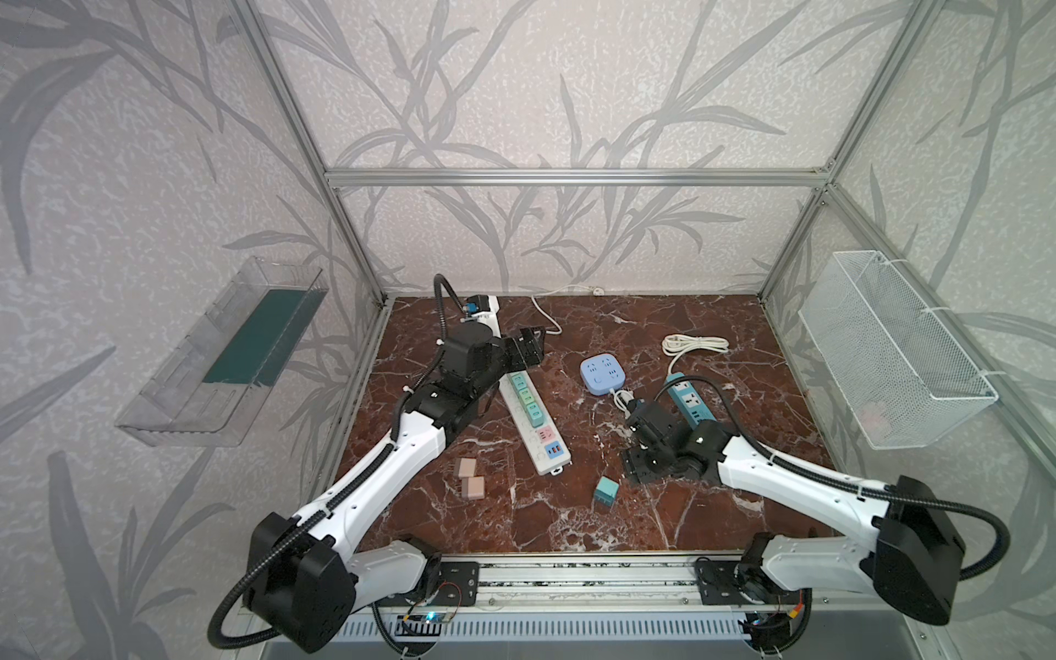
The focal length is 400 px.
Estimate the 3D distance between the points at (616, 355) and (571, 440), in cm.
28.0
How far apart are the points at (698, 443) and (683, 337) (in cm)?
57.0
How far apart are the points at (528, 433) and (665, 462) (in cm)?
35.9
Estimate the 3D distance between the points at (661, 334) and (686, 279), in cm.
23.6
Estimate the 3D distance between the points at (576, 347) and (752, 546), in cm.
61.1
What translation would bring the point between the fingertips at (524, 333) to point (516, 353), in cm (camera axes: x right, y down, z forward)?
-0.6, 3.4, -10.1
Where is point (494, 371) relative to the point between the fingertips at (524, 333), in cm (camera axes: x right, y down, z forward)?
-3.8, 6.2, -13.2
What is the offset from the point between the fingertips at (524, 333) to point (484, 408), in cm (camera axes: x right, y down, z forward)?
-6.2, 13.0, -9.2
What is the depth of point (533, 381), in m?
1.026
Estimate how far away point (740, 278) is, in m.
1.255
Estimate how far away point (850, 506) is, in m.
0.447
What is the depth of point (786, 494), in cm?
50.5
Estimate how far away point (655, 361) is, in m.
1.095
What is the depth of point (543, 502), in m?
0.858
